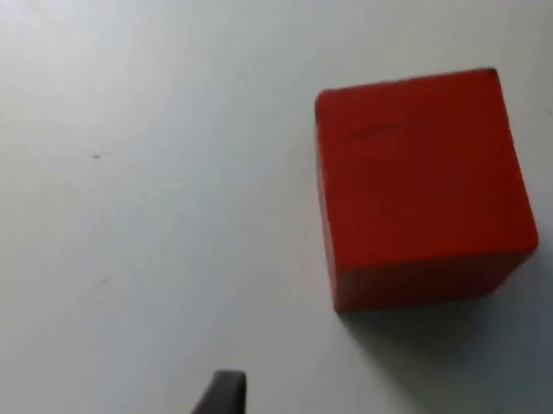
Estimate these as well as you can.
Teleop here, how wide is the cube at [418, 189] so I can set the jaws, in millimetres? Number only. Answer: 49
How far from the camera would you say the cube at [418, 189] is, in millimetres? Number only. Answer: 149
